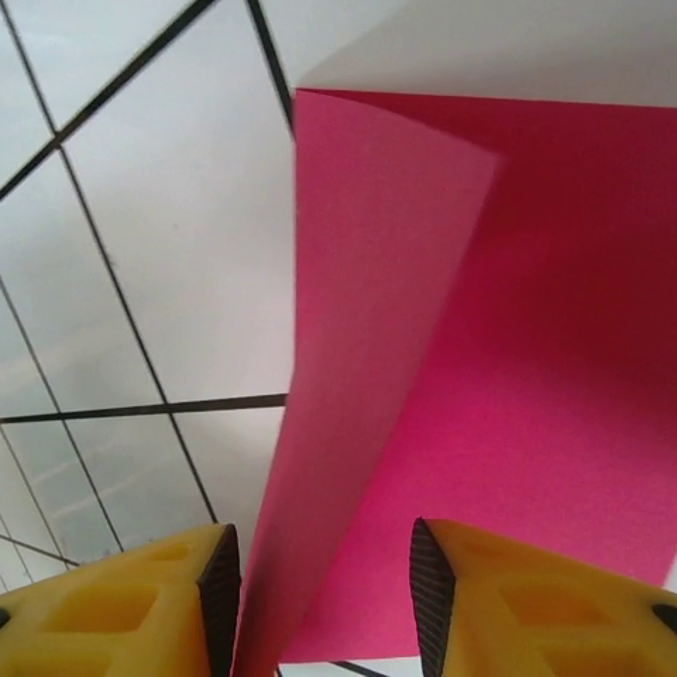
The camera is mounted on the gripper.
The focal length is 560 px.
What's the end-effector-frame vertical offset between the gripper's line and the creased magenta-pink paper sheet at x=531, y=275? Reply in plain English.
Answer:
Measured in the wrist cam image, the creased magenta-pink paper sheet's vertical distance from the end effector's aim line is 1.5 inches up.
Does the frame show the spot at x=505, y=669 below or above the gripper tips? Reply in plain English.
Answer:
In the frame, the spot at x=505, y=669 is below the gripper tips.
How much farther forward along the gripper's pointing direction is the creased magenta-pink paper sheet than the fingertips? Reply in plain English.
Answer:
Only counting the approach direction, the creased magenta-pink paper sheet is forward of the fingertip plane by 1.2 inches.
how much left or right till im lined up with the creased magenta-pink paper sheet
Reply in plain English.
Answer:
The lateral offset of the creased magenta-pink paper sheet from the gripper fingertips is 1.5 inches right.
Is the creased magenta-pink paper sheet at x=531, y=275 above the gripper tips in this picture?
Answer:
Yes.
